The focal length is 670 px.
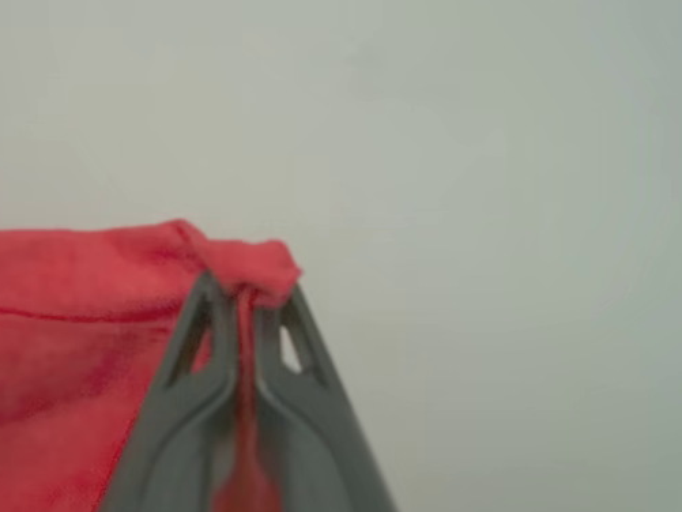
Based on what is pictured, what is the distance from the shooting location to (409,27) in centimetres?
30.9

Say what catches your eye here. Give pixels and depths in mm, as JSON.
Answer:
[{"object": "plain pale wall", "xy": [596, 38], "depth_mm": 309}]

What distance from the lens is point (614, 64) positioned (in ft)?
1.019

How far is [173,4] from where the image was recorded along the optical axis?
30.8cm

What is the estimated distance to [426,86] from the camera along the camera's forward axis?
1.045 feet

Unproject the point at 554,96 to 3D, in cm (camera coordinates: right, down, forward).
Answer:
(9.4, -7.2, 31.6)

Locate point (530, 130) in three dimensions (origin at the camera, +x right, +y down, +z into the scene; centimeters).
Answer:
(8.5, -5.8, 32.2)

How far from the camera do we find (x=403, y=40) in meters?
0.311

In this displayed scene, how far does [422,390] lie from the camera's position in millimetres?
346

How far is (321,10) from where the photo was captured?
1.010ft

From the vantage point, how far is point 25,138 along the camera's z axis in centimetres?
30.4
